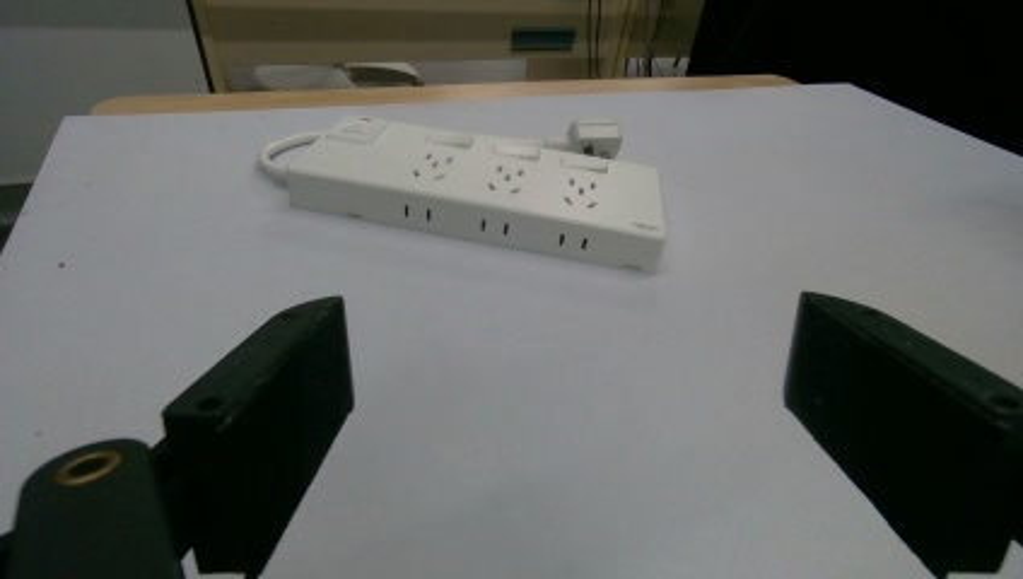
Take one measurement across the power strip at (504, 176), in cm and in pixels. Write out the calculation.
Real size ≈ 25.3 cm
Edges: (286, 140), (662, 202)
Size in the image = √((662 - 286)² + (202 - 140)²) = 381 px
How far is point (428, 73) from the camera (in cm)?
211.1
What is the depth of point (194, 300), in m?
0.240
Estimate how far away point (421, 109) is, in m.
0.438
